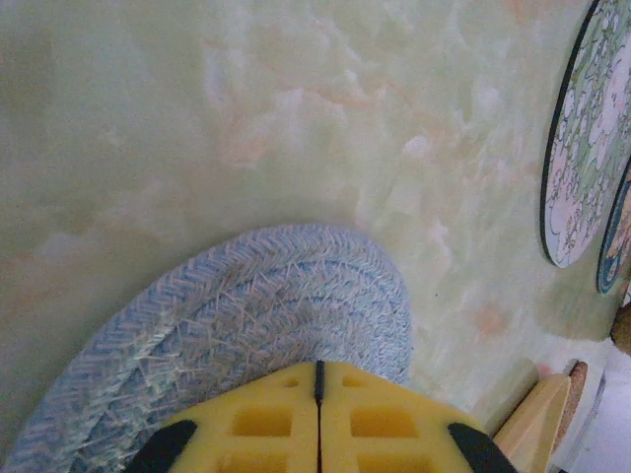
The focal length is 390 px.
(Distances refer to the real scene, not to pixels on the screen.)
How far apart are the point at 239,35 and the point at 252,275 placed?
44 millimetres

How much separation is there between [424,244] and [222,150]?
0.08 m

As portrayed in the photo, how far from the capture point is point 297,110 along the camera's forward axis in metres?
0.08

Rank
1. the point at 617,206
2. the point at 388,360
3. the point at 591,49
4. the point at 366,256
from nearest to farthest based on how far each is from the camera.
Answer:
1. the point at 366,256
2. the point at 388,360
3. the point at 591,49
4. the point at 617,206

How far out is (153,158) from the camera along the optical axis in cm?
6.2

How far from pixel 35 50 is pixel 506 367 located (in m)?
0.26

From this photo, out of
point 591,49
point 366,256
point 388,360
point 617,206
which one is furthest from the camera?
point 617,206

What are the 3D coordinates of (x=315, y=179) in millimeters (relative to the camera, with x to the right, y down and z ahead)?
(0, -13, 87)

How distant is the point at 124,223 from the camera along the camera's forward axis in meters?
0.06

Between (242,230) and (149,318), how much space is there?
2.4cm

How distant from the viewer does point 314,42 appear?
0.253 ft

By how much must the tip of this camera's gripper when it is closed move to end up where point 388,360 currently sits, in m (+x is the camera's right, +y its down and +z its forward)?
(0.022, 0.010, 0.028)

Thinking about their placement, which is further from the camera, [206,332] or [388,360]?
[388,360]

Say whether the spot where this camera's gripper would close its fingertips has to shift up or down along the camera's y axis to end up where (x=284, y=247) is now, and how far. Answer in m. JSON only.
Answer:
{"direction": "up", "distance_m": 0.027}

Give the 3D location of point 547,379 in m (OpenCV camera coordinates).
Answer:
(0.174, 0.108, 0.287)

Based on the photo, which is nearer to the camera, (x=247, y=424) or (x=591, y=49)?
(x=247, y=424)

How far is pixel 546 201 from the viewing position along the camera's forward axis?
0.642ft

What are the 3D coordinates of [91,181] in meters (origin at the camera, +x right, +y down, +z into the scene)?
(-0.033, -0.008, 0.057)

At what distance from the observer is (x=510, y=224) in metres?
0.17

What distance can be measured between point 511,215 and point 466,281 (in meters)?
0.04

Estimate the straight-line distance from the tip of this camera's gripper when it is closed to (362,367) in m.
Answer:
0.02

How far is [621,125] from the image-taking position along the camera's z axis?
26.7cm

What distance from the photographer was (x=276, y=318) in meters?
0.09

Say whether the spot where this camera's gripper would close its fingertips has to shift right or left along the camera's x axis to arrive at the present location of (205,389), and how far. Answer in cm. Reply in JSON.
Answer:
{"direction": "left", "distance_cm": 2.2}

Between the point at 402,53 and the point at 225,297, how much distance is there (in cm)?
7.3

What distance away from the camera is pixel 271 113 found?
75mm
